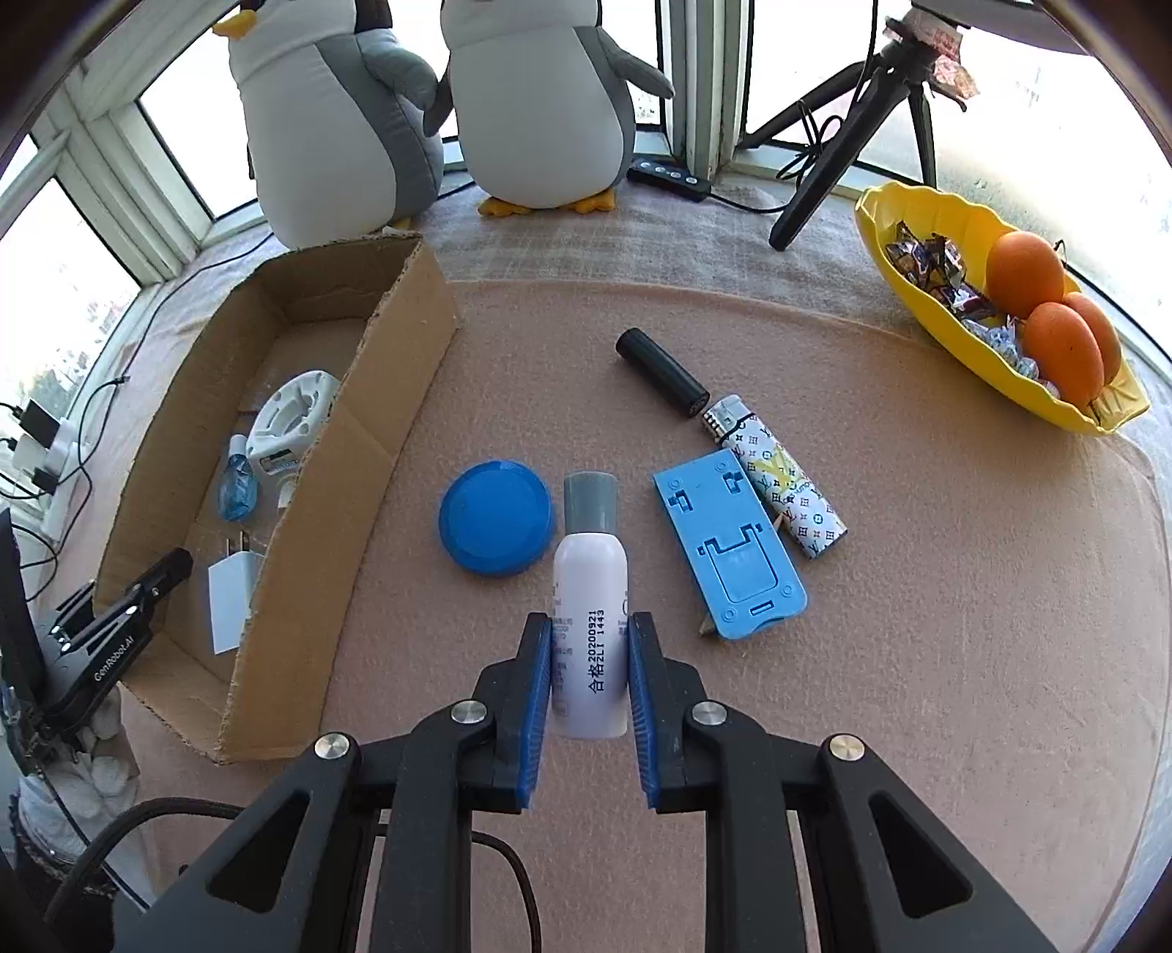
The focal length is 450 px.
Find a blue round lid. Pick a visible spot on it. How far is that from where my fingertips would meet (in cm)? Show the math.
Where the fingertips would meet: pixel (592, 634), depth ≈ 12.9 cm
Blue round lid: pixel (498, 507), depth ≈ 18.7 cm
Ahead = object depth − fingertip depth = 18.7 − 12.9 = 5.8 cm
Right of the fingertips ≈ -3.9 cm
Down from the fingertips ≈ -3.7 cm
Straight-line distance = √(ahead² + right² + down²) = √(5.8² + (-3.9)² + (-3.7)²) = 7.9 cm
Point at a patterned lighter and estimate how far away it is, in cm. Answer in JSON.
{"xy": [775, 474], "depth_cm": 18.3}
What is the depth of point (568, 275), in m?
0.256
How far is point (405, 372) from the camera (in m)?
0.198
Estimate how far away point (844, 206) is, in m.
0.273
